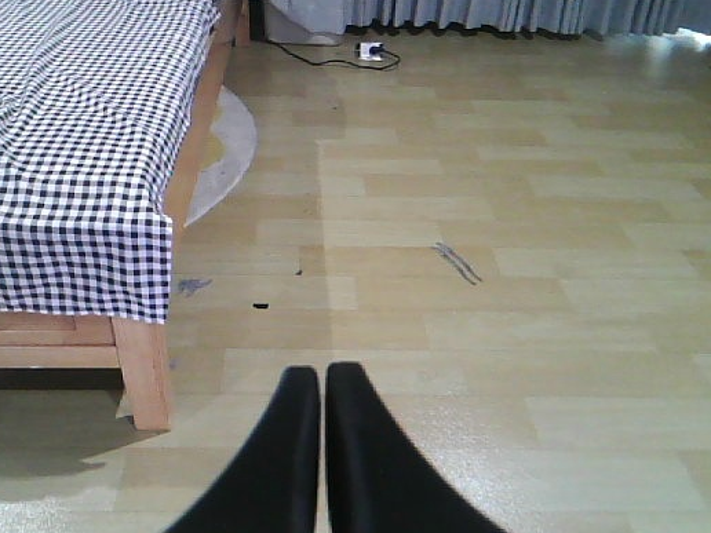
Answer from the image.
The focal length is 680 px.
**What's the camera's distance to the point at x=400, y=187 (m)?**
The z-distance from the camera to the point at x=400, y=187 is 2.05 m.

**Find the distance between the point at x=277, y=218 and the camera. Give it in m.**
The distance from the camera to the point at x=277, y=218 comes out to 1.61 m.

**Is the point at x=442, y=116 nearer the camera than the point at x=470, y=327, or is it the reverse?**
Checking the point at x=442, y=116 against the point at x=470, y=327, the one with less depth is the point at x=470, y=327.

